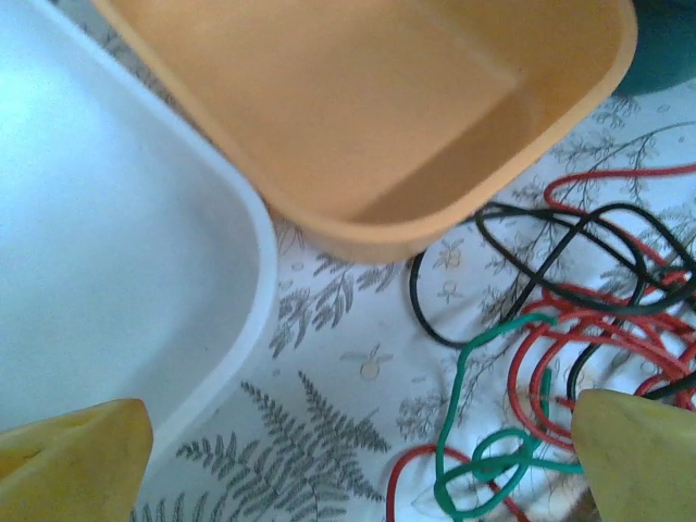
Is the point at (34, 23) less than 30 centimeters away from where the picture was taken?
yes
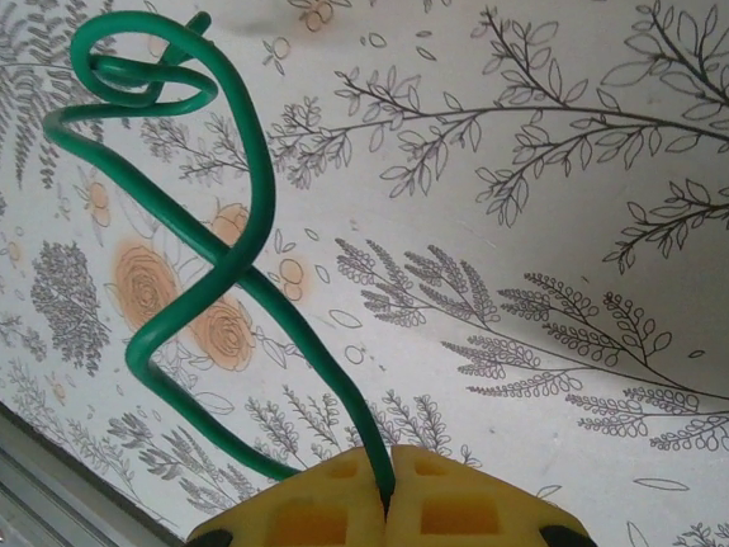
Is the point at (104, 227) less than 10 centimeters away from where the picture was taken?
no
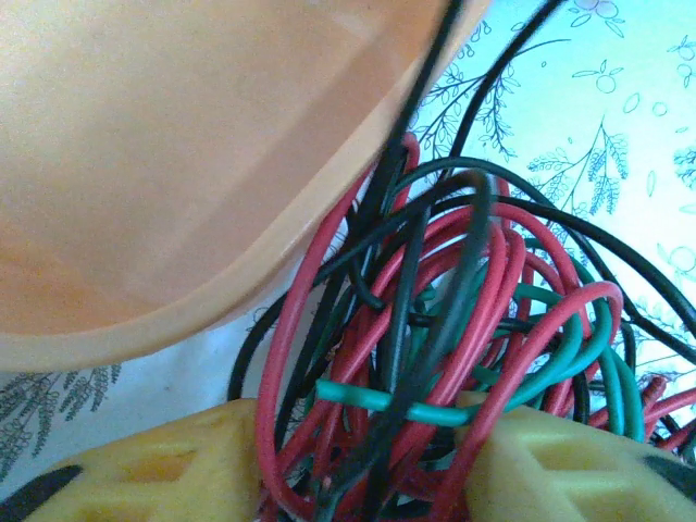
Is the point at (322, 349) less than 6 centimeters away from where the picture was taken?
no
